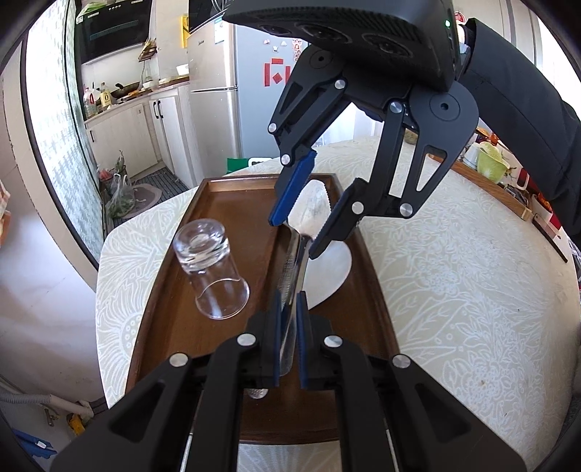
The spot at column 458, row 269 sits 0.190 m from the camera.
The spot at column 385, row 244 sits 0.221 m from the camera.
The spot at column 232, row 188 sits 0.278 m from the camera.
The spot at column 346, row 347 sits 0.073 m from the camera.
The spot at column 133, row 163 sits 1.474 m from the camera.
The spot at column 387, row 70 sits 0.077 m from the camera.
